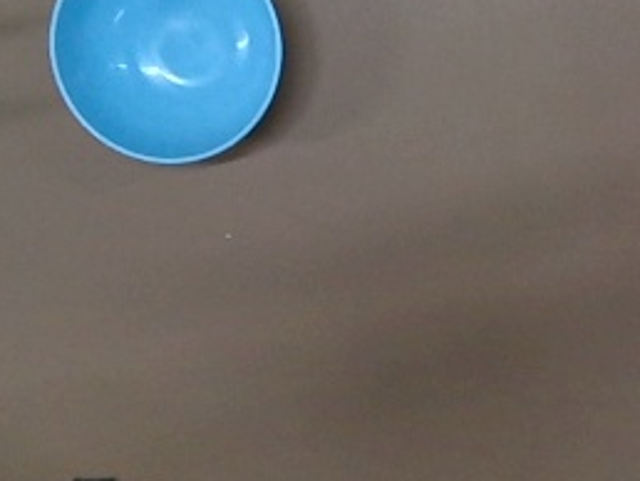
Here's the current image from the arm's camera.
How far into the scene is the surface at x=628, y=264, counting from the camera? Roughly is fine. About 0.59 metres.
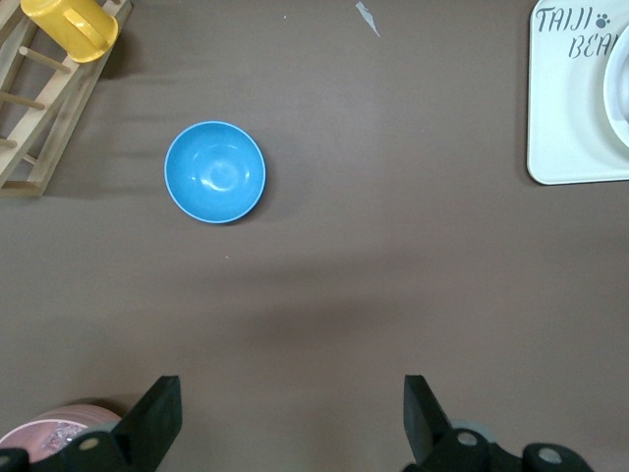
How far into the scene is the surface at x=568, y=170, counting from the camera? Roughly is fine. About 0.56 metres.
